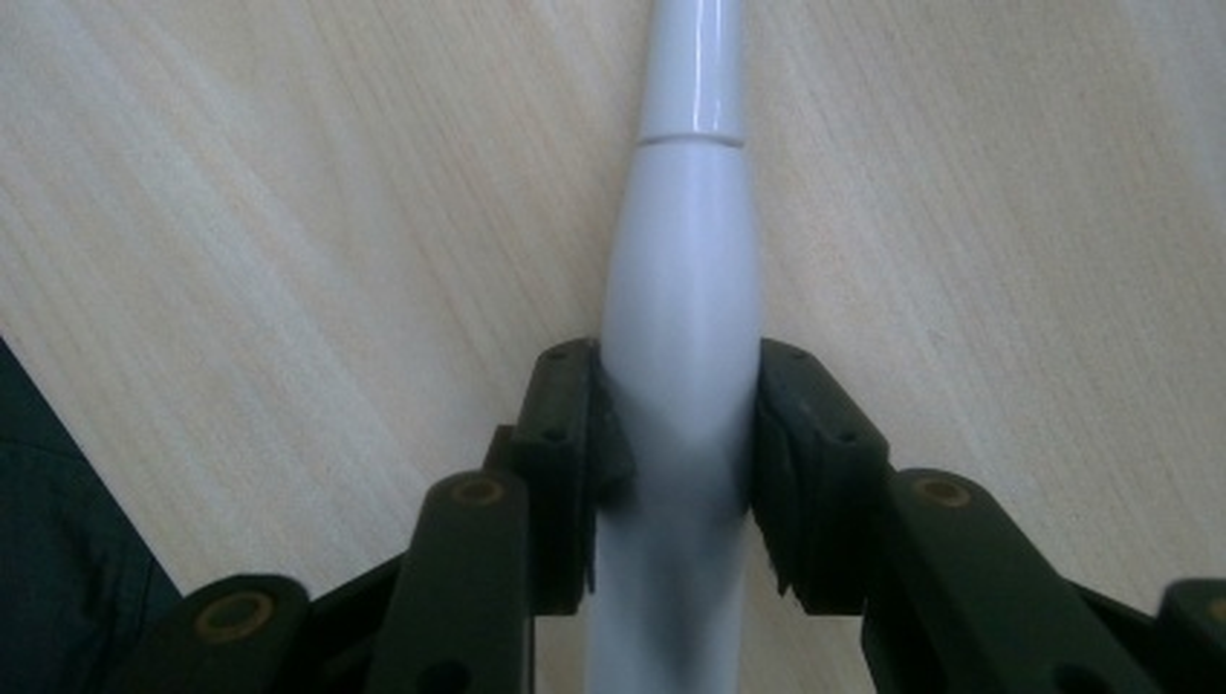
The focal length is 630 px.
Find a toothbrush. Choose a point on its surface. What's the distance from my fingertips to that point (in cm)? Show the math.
Where the fingertips would meet: pixel (661, 383), depth ≈ 11.2 cm
Toothbrush: pixel (680, 273), depth ≈ 8.2 cm
Forward = object depth - fingertip depth = 8.2 - 11.2 = -3.0 cm
Right of the fingertips ≈ 0.0 cm
Down from the fingertips ≈ -1.6 cm
Distance = √(forward² + right² + down²) = √((-3.0)² + 0.0² + (-1.6)²) = 3.4 cm
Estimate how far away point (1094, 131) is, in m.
0.11
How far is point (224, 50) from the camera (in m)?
0.11
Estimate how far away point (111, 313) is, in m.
0.11
